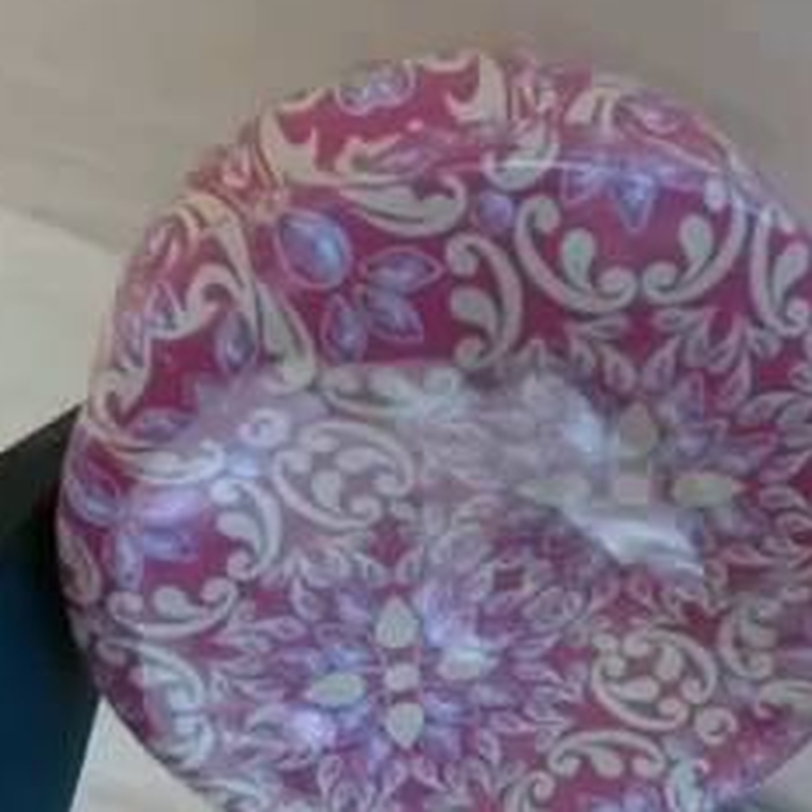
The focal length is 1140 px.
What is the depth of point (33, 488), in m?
0.084
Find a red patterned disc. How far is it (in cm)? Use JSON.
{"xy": [491, 463], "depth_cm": 7.6}
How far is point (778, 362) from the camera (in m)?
0.073
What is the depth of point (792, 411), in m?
0.075
